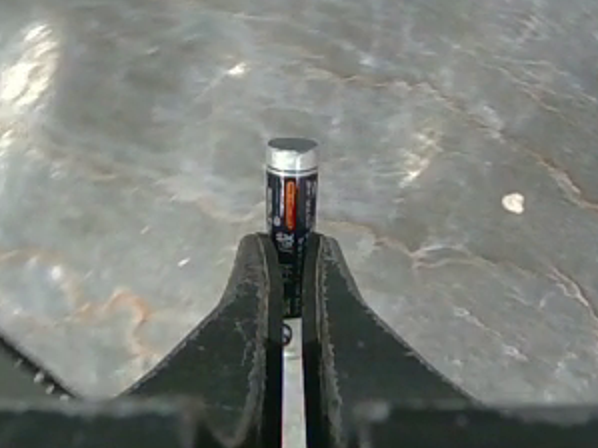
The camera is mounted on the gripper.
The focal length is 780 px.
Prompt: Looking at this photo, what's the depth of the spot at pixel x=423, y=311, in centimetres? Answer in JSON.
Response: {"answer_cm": 26.4}

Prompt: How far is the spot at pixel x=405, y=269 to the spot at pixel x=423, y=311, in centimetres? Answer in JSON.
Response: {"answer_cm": 1.6}

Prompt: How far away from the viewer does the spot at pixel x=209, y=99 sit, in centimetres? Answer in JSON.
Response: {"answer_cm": 24.9}

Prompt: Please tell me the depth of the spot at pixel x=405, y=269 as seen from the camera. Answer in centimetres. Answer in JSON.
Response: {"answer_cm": 26.1}

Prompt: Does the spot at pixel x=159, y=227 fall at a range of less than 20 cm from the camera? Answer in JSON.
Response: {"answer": false}

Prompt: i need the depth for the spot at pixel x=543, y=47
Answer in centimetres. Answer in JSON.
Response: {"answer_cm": 23.9}

